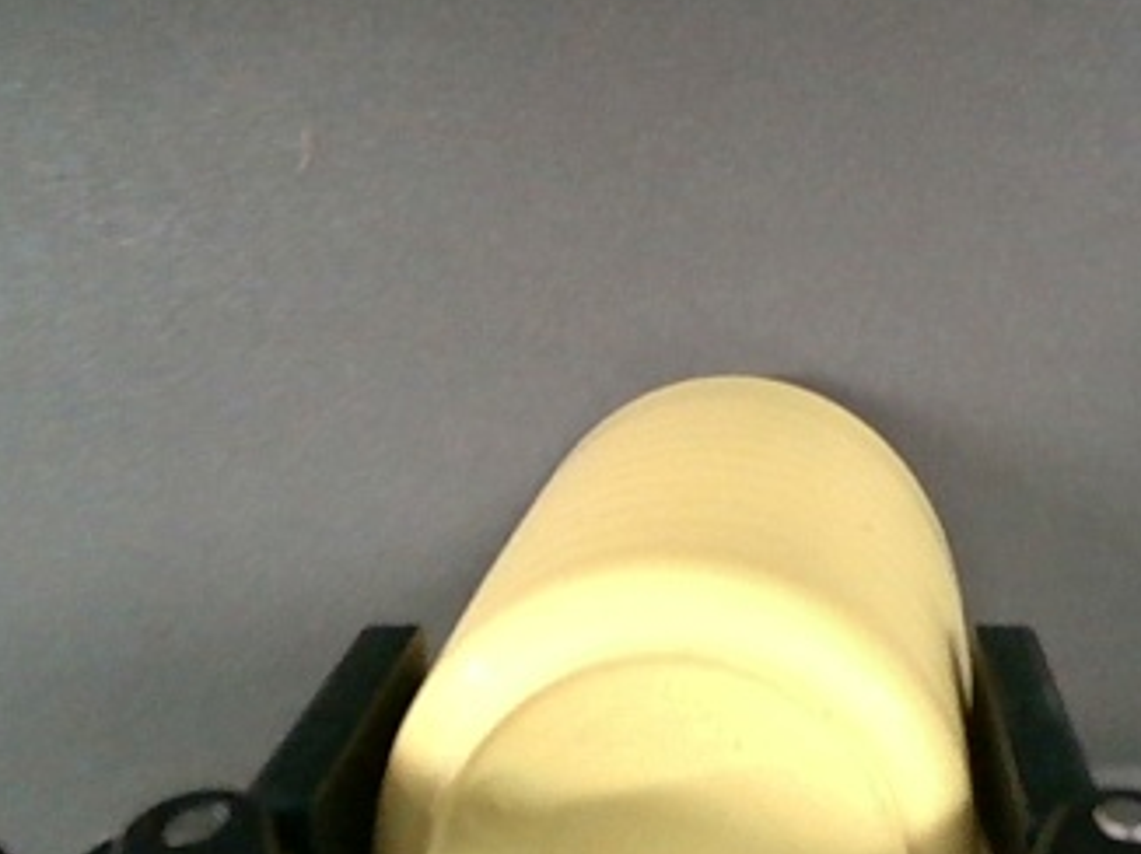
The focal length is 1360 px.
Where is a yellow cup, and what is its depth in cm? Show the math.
Pixel: (673, 820)
Edges: (407, 721), (960, 721)
Size in the image = 960 - 407 = 553 px
Real size ≈ 5.3 cm
Depth = focal length · real size / size in the image = 1360 · 5.3 / 553 = 13.0 cm
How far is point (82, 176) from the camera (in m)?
0.221
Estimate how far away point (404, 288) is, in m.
0.219
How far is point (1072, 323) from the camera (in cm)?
21.5
